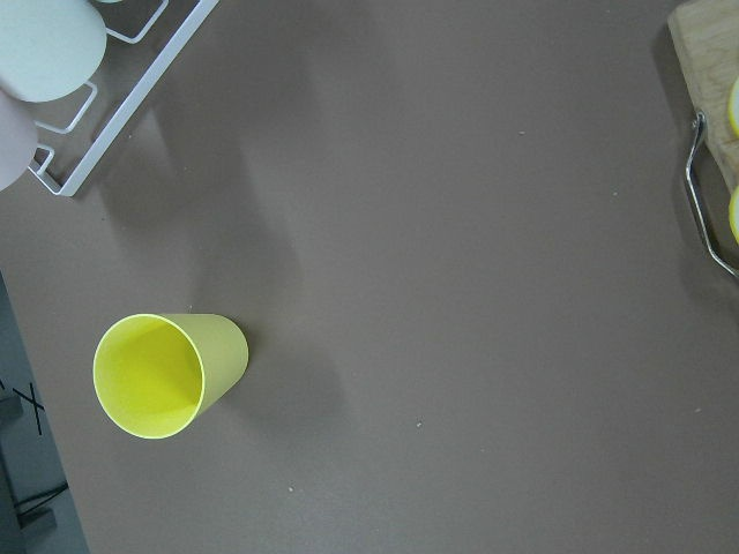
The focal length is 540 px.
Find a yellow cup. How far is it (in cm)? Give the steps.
Location: (162, 372)
Edges: (92, 376), (241, 376)
Span in the image = 241 − 92 = 149 px
Physical span ≈ 9.5 cm
Distance from the camera = focal length × physical span ÷ span in the image = 540 × 9.5 ÷ 149 = 34.4 cm
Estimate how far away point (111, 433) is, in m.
0.43
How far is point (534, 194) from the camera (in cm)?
34.7
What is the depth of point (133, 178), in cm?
41.1
